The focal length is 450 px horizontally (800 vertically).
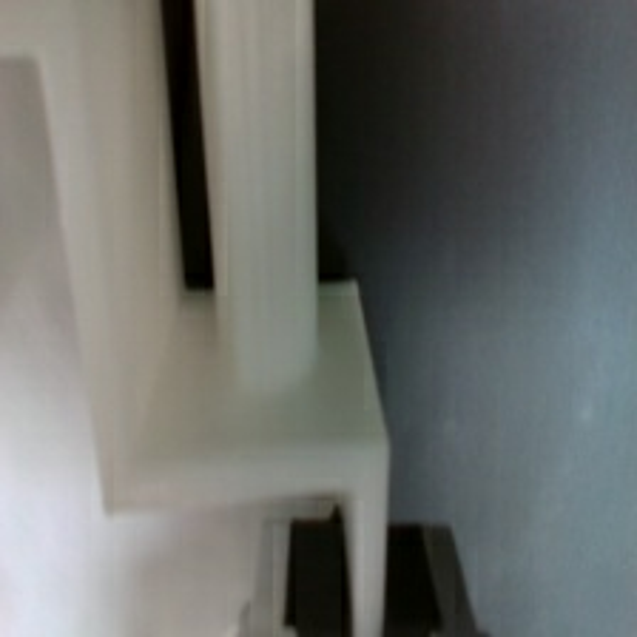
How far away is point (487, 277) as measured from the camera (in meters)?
0.09

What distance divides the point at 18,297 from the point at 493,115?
8.5 centimetres

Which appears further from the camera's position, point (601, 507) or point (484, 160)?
point (601, 507)

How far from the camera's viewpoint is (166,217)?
0.242 ft

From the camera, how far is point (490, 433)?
9.5cm

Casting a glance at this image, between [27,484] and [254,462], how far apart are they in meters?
0.06

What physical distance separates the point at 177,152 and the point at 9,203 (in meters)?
0.03

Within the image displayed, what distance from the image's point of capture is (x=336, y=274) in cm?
8.4

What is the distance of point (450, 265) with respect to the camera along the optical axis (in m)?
0.09

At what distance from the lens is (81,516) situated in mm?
90

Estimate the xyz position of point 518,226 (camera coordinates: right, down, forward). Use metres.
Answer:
(0.037, -0.009, 0.085)

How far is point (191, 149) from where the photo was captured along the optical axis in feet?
0.25

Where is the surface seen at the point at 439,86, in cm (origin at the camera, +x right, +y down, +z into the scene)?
(2.0, -2.2, 7.7)

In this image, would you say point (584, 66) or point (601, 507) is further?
point (601, 507)

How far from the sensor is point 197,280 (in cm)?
8.2

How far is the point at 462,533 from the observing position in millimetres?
101

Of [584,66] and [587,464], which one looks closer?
[584,66]

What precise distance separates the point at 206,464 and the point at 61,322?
0.04 meters

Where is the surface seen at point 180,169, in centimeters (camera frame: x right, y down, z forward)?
(-2.4, -1.4, 7.7)

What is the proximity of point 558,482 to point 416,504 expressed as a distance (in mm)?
32
